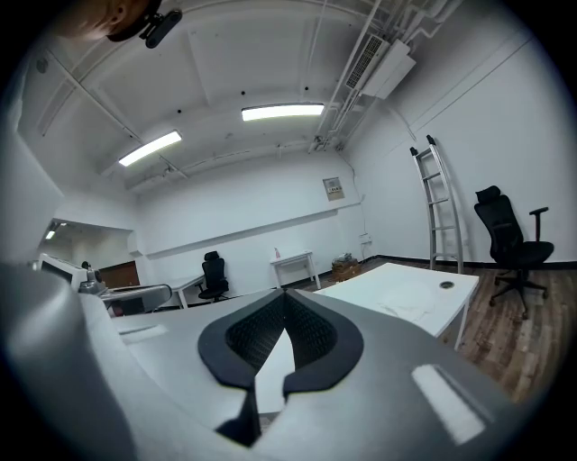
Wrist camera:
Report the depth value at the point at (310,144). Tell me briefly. 8.9 feet.
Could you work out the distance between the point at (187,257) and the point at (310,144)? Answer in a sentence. It comes to 11.8 feet.
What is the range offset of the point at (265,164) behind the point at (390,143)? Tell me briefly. Roughly 3.4 feet farther from the camera.
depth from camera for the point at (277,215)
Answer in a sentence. Its depth is about 8.9 feet.
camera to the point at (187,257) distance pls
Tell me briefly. About 8.0 feet from the camera.
